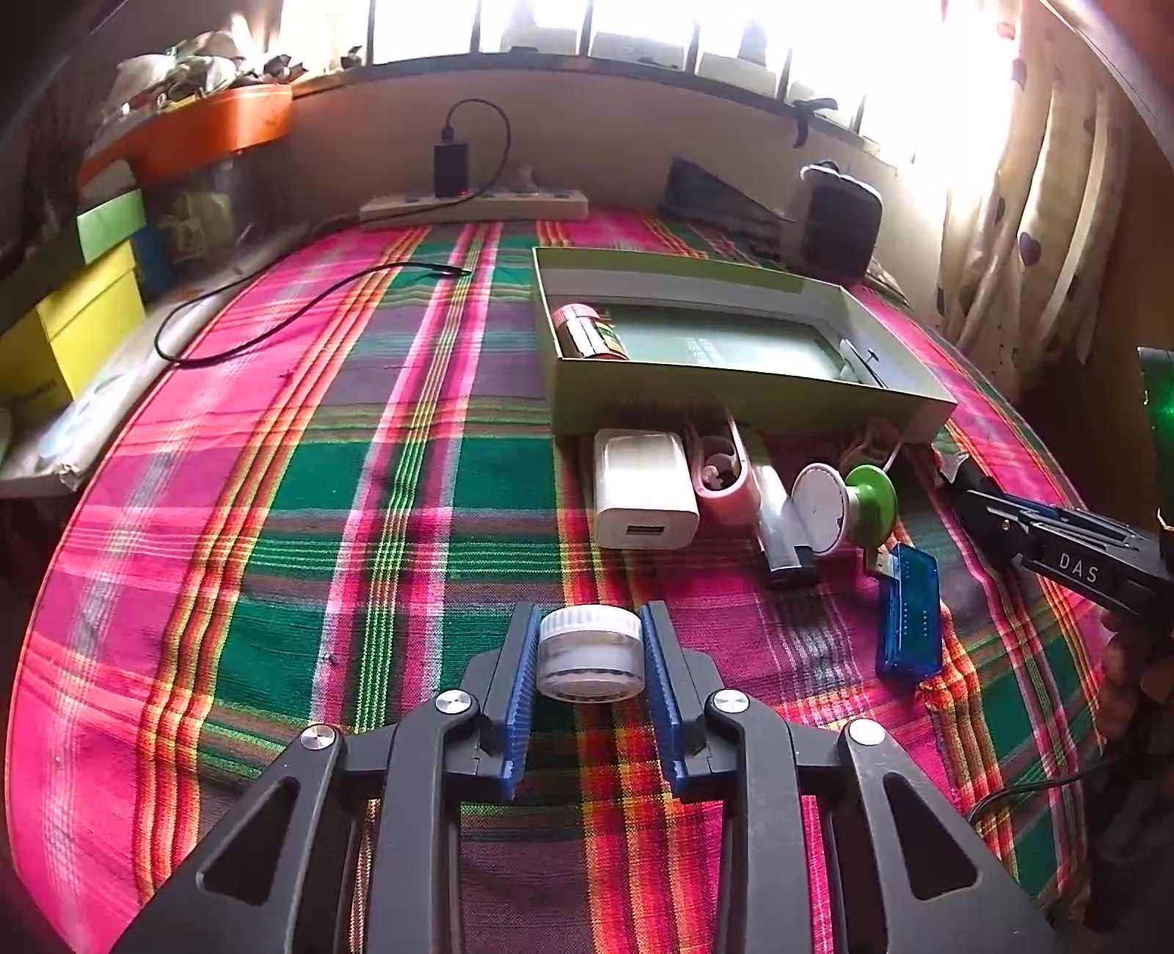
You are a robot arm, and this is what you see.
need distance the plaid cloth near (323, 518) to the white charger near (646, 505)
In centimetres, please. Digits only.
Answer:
11.3
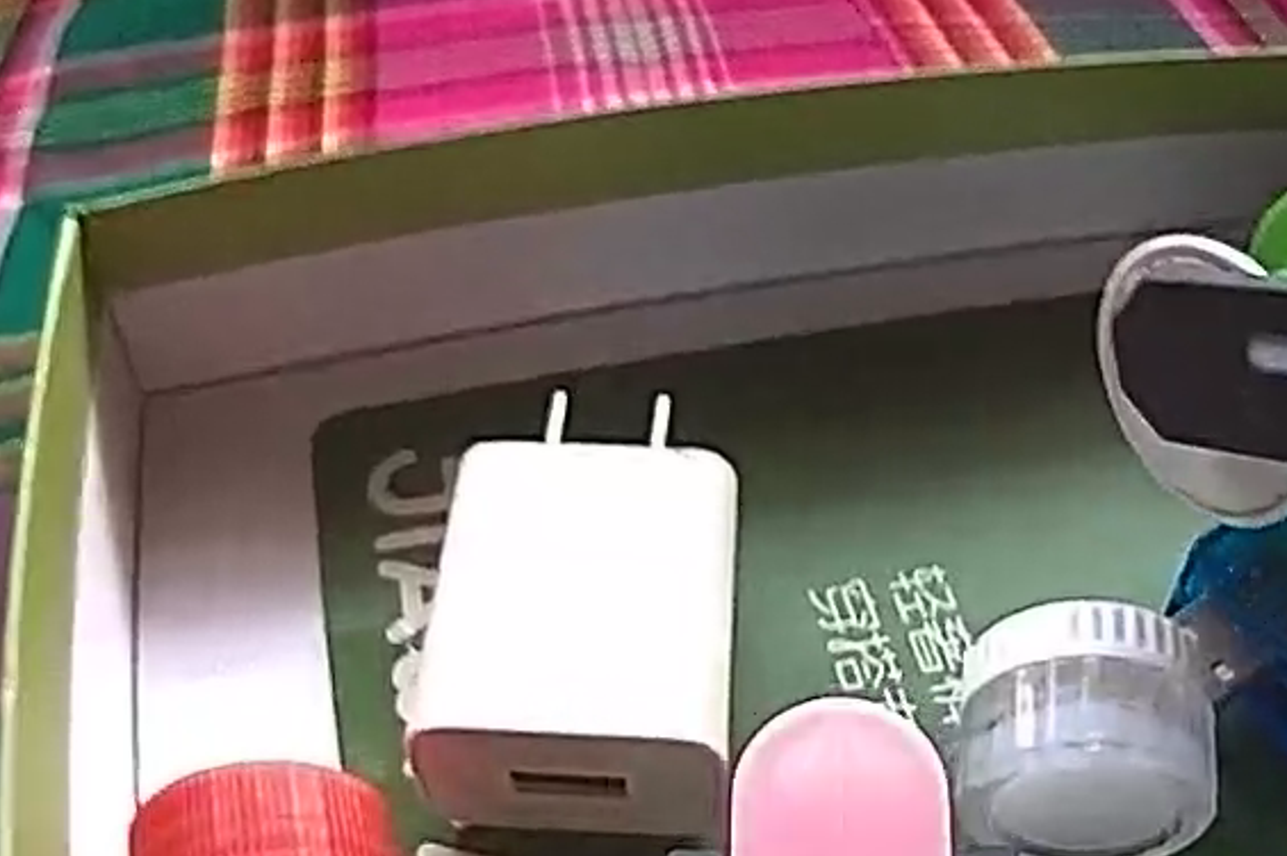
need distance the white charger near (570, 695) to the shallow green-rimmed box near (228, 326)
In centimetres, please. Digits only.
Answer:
8.4
